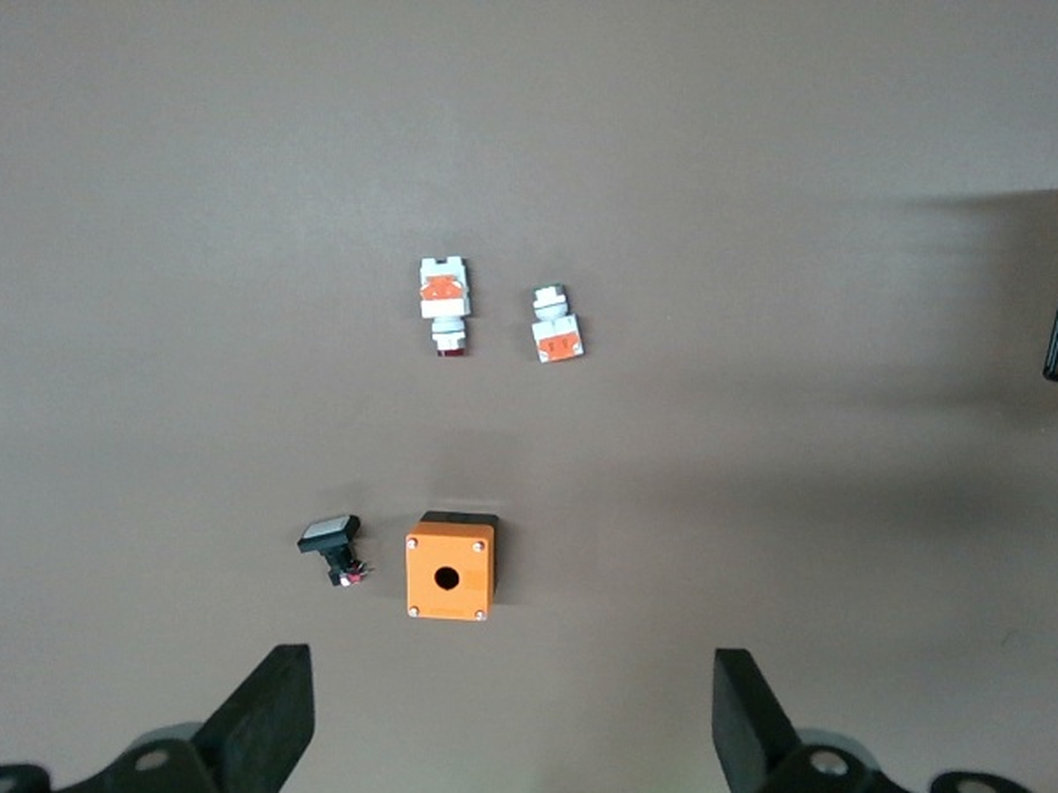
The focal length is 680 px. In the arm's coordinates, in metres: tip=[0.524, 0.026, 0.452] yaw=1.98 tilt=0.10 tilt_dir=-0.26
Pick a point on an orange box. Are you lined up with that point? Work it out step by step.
Orange box: pixel (450, 545)
Spot straight below the gripper: (576, 413)
Gap right in the picture ≈ -0.108 m
Gap up in the picture ≈ -0.105 m
Picture right, in the arm's axes = (cos(yaw), sin(yaw)) = (cos(1.98), sin(1.98)) = (-0.398, 0.917)
Picture up, in the arm's axes = (-sin(yaw), cos(yaw)) = (-0.917, -0.398)
Move = gap right × picture right + gap up × picture up = -0.108 × (-0.398, 0.917) + (-0.105) × (-0.917, -0.398) = (0.139, -0.057) m
Goal = tip + move = (0.524, 0.026) + (0.139, -0.057) = (0.663, -0.031) m
Length of the move = √(0.139² + (-0.057)²) = 0.150 m
Lined up (within 0.02 m)? 0.150 ≥ 0.02, so no
